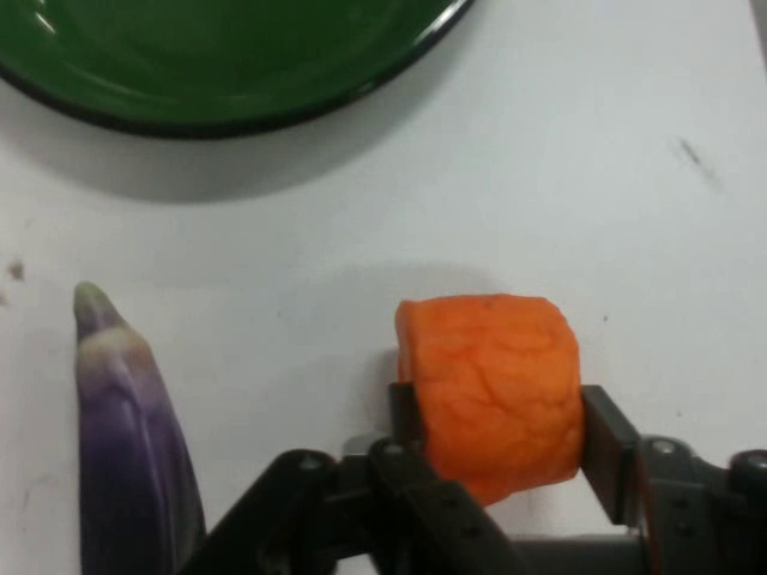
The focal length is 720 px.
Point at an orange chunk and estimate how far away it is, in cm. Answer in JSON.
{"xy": [494, 388], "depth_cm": 16.8}
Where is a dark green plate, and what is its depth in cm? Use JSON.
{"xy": [241, 114], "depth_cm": 24.0}
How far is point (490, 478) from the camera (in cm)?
16.6
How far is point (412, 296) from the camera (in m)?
0.25
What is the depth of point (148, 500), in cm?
21.3
